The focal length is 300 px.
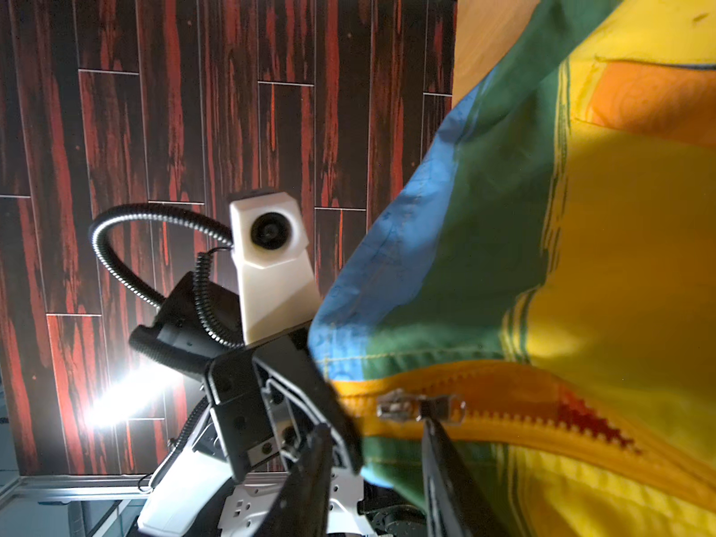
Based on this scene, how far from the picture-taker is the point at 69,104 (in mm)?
610

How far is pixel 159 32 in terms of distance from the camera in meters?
0.594

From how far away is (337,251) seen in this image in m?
0.662

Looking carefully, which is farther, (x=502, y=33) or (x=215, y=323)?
(x=502, y=33)

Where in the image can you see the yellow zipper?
(516, 412)

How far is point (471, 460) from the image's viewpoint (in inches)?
3.60

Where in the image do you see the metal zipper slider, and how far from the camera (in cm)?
(419, 408), 9.9 cm

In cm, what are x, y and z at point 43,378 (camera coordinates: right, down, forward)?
(-68.6, 22.4, 69.5)

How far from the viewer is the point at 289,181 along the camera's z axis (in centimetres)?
63.8

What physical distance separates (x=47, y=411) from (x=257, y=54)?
2.807 feet

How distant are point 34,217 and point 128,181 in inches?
7.90

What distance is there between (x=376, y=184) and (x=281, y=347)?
1.747 ft

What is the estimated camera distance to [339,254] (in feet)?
2.176

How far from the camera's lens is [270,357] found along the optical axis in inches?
6.07

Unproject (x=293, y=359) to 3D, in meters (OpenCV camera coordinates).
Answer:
(-0.031, 0.041, 0.147)

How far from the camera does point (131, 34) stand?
59.4 cm

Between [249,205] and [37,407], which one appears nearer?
[249,205]

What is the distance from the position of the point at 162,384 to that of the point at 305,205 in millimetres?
499

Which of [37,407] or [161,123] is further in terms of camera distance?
[37,407]
